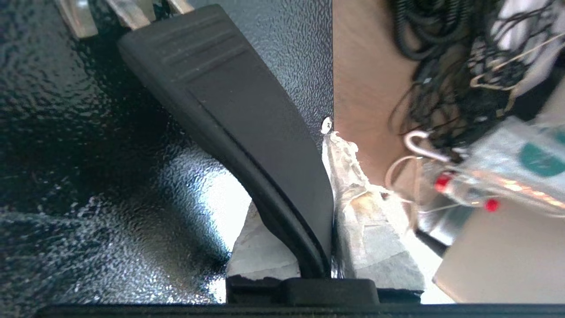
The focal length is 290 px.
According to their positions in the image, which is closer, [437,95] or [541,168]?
[541,168]

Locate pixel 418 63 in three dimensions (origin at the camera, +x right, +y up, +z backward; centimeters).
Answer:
(32.5, 23.3, -68.8)

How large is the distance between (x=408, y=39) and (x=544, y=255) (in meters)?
0.582

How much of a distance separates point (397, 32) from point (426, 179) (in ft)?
1.486

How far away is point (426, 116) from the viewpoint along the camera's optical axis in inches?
30.26

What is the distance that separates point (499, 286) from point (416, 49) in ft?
1.985

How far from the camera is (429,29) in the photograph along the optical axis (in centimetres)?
62.0

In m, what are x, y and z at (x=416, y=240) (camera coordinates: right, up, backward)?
(0.450, -0.271, -0.965)

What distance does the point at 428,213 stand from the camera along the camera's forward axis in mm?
949

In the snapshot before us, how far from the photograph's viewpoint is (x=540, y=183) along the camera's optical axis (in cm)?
59.4

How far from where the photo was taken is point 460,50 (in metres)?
0.719

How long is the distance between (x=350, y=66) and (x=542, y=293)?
654mm

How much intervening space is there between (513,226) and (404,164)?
298 mm

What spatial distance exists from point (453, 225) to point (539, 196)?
41.3cm

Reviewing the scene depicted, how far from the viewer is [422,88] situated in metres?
0.717

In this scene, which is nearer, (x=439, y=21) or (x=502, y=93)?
(x=439, y=21)

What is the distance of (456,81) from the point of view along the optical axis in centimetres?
75.4

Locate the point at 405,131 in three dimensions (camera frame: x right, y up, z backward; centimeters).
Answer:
(32.4, 7.5, -75.9)

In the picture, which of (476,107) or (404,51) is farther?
(476,107)

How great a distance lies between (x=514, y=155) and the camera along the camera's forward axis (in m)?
0.614

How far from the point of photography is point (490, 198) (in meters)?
0.716
